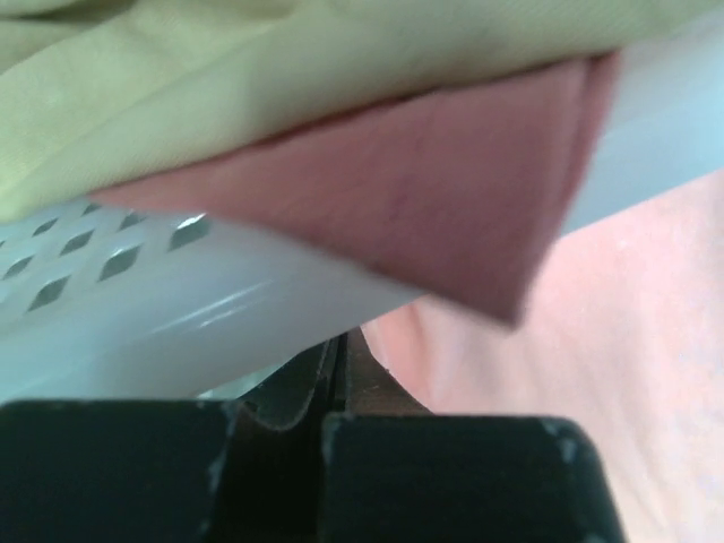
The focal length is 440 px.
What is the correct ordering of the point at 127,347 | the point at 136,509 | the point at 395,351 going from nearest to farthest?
the point at 136,509
the point at 127,347
the point at 395,351

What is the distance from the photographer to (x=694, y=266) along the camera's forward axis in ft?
0.637

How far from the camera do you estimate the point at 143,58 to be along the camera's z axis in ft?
0.337

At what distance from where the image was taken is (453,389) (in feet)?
0.643

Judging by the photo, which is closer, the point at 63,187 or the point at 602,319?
the point at 63,187

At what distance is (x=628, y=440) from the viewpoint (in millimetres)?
229

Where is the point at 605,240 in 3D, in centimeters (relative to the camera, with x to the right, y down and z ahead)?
(10.1, -1.4, 18.1)

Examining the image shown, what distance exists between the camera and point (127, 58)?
0.104 m

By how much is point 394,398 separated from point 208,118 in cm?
6.4

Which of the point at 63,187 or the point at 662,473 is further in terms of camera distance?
the point at 662,473

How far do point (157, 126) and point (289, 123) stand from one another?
28 mm

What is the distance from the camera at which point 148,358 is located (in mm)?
64

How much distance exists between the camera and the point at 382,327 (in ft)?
0.585

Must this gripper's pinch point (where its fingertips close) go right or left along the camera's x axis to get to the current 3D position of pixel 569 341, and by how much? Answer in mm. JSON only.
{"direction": "right", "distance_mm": 100}

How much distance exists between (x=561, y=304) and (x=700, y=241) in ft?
0.220

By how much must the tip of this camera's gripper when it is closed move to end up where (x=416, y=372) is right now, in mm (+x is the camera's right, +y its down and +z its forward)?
(30, 24, 40)

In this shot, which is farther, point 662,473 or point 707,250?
point 662,473

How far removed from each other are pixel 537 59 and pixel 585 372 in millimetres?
177

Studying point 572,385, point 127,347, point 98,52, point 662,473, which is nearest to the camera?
point 127,347

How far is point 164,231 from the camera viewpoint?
7.3 centimetres

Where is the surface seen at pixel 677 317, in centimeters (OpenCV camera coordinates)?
(14.7, 2.0, 20.4)

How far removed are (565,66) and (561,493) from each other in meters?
0.062

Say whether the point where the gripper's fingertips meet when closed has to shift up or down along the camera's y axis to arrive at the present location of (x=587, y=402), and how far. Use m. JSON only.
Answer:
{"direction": "down", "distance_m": 0.044}

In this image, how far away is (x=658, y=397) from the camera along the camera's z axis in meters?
0.221

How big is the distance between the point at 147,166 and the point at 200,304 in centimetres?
4.4

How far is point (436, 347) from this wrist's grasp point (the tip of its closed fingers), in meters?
0.054

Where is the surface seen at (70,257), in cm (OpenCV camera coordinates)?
(-5.2, -0.3, 7.8)
